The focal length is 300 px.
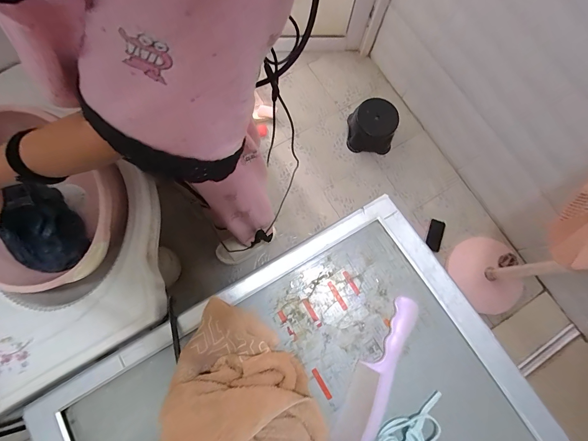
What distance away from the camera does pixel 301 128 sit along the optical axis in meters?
1.541

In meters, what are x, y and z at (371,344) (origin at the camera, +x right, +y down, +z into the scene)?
(0.102, 0.164, 0.386)

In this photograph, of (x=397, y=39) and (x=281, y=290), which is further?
(x=397, y=39)

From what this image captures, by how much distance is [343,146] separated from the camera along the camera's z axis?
1.532 m

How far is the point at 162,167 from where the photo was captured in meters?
0.270

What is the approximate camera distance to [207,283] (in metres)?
1.331

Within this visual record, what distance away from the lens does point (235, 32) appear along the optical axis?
18.0 cm

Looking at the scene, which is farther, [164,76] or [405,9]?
[405,9]

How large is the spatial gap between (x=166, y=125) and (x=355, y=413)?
38.3 centimetres

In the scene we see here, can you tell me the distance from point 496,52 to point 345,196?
30.37 inches

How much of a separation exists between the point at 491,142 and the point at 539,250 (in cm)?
50.2

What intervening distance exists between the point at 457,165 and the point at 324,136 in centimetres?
66.5

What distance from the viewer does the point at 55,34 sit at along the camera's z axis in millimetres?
209

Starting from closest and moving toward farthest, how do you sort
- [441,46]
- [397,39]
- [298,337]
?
[298,337] < [441,46] < [397,39]

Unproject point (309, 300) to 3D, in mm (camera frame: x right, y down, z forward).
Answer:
(22, 110, 400)

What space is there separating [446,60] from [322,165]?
0.670 metres

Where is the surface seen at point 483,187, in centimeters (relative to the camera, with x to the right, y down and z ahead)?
(88.1, -15.0, 137.5)

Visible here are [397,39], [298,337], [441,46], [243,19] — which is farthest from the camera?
[397,39]

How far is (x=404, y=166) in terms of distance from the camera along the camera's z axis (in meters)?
1.516

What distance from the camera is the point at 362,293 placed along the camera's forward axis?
404 millimetres

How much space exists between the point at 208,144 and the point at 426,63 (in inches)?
54.89

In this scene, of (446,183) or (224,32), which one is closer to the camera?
(224,32)

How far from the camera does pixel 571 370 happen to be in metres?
1.275
